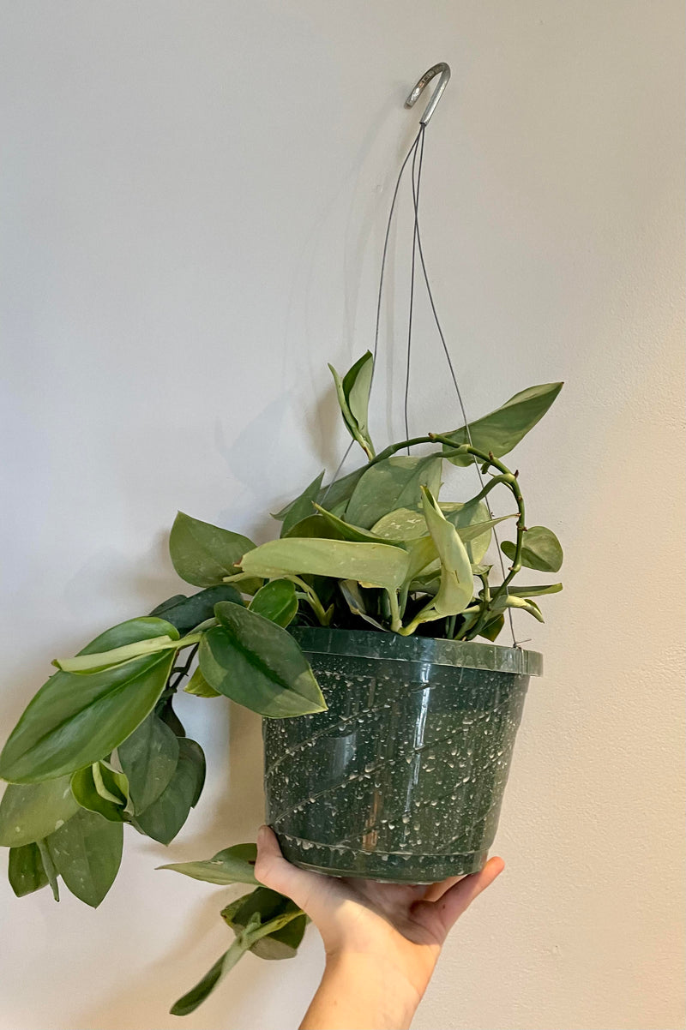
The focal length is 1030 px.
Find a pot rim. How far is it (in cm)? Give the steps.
Position in the image: (418, 649)
Endpoints: (288, 631), (542, 663)
Size in pixels = sqrt((542 - 288)**2 + (663 - 631)**2) = 256 px
Actual size ~ 13.3 cm
Depth = focal length * actual size / size in pixels = 1030 * 13.3 / 256 = 53.5 cm
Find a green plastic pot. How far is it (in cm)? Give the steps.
Position in the image: (397, 755)
Endpoints: (293, 862), (497, 646)
Size in pixels = sqrt((497 - 293)**2 + (862 - 646)**2) = 297 px
Actual size ~ 15.6 cm
Depth = focal length * actual size / size in pixels = 1030 * 15.6 / 297 = 54.1 cm
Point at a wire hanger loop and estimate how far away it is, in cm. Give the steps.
Position in the image: (436, 92)
Endpoints: (419, 123), (444, 61)
Size in pixels = sqrt((444 - 419)**2 + (123 - 61)**2) = 67 px
Actual size ~ 4.6 cm
Depth = focal length * actual size / size in pixels = 1030 * 4.6 / 67 = 70.7 cm
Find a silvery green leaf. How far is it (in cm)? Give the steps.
Position in the image: (506, 422)
Endpoints: (448, 459), (562, 386)
Size in pixels = sqrt((562 - 448)**2 + (459 - 386)**2) = 135 px
Actual size ~ 8.1 cm
Depth = focal length * actual size / size in pixels = 1030 * 8.1 / 135 = 61.8 cm
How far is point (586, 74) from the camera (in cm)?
75.4
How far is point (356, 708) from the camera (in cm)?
53.8
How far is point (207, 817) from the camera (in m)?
0.676
